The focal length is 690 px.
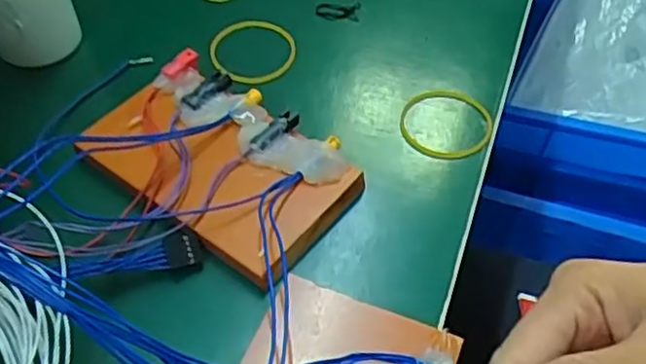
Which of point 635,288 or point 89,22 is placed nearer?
point 635,288

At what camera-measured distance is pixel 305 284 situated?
0.899ft

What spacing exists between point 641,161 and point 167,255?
55.1cm

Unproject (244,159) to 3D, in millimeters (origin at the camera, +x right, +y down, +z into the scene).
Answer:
(-36, -11, 315)

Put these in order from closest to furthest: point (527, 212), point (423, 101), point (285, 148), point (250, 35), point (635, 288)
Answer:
point (635, 288) < point (285, 148) < point (423, 101) < point (250, 35) < point (527, 212)

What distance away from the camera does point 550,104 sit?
74.7 cm

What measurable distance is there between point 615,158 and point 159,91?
1.683 ft

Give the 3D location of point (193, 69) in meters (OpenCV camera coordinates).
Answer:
(-0.065, -0.056, 0.344)

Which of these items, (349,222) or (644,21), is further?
(644,21)

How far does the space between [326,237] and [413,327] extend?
0.059 metres

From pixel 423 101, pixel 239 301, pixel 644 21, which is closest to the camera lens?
pixel 239 301

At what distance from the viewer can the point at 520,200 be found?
2.196 feet

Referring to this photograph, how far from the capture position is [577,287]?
0.833ft

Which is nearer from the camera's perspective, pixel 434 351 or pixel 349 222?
pixel 434 351

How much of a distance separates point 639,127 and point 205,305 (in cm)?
53.5

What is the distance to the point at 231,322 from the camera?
0.275m

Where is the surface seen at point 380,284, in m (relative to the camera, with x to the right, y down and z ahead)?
(0.024, 0.043, 0.290)

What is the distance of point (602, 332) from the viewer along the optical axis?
9.90 inches

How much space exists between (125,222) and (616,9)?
0.639 meters

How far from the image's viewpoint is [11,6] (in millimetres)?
338

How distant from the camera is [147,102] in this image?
33.6cm

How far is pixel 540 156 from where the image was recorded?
0.727 metres

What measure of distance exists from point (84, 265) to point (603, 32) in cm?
62.9
